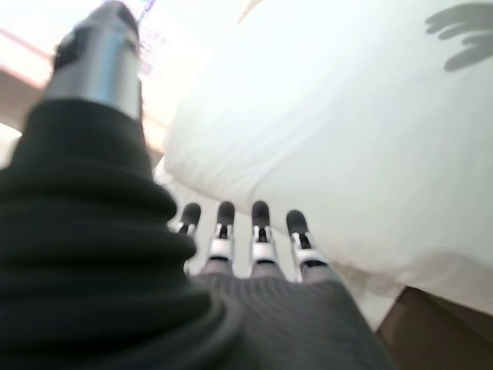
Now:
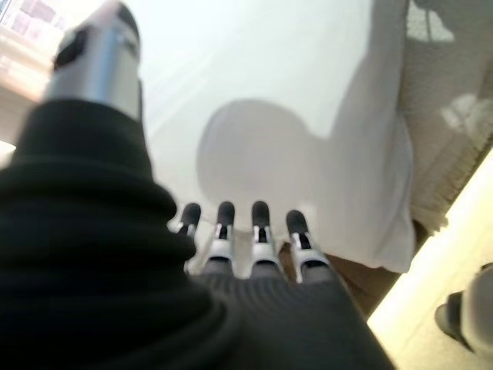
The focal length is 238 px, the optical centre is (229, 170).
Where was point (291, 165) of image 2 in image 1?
[448, 221]
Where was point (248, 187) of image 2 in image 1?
[389, 242]
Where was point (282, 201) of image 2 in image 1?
[437, 262]
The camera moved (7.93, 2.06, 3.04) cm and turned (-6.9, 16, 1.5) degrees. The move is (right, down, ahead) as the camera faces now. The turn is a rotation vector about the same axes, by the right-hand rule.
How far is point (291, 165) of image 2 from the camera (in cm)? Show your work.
Match in image 1: (448, 221)
Lens distortion: too large to triangulate
Estimated depth ≈ 29.9 cm
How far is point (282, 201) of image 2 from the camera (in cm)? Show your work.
Match in image 1: (437, 262)
Lens distortion: too large to triangulate
Estimated depth ≈ 30.0 cm
